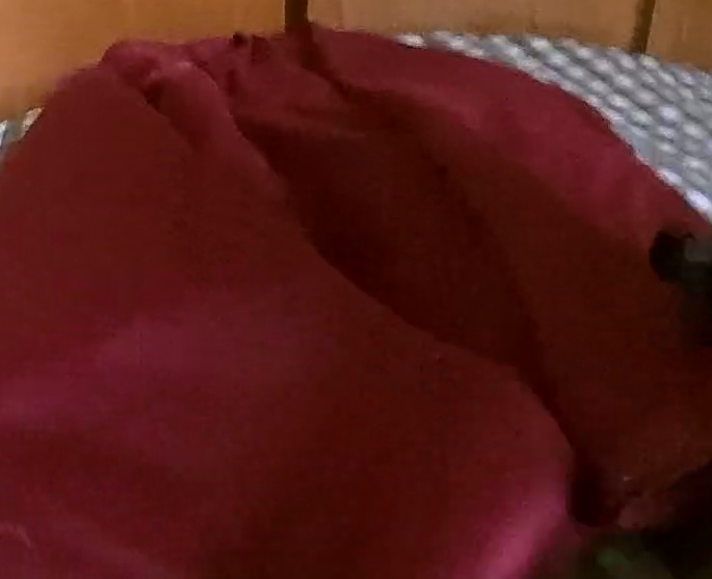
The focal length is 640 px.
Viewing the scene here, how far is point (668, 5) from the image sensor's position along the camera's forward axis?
26.28 inches

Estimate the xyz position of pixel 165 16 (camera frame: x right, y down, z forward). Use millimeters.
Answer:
(-164, -244, 508)

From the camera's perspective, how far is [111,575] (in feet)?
0.408

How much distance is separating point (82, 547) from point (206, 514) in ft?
0.102

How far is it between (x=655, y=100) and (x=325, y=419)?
53.9 cm

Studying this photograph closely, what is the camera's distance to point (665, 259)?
14.4 cm

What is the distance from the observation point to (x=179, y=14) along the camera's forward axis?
0.511m

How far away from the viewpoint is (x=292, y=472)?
0.142 metres

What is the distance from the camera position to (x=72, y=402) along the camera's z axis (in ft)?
0.528

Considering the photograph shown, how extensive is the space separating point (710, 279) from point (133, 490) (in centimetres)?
14.5

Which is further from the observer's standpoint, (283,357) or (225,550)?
(283,357)

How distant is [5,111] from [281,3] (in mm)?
253

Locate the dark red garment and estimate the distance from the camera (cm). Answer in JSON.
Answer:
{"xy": [251, 374], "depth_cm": 16.5}

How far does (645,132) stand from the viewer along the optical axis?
48.3cm

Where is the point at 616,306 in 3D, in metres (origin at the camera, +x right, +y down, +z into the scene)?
(0.071, 0.002, 0.169)

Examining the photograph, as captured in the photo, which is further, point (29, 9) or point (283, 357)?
point (29, 9)

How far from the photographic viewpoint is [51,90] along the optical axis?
501 millimetres
